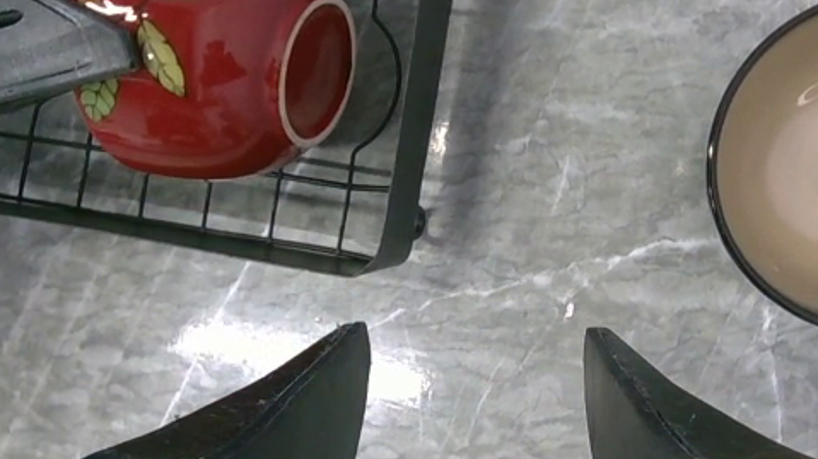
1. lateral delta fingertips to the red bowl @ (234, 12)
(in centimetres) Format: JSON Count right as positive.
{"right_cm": -8.6}
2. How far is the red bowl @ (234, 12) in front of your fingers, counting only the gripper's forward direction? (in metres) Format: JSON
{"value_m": 0.132}
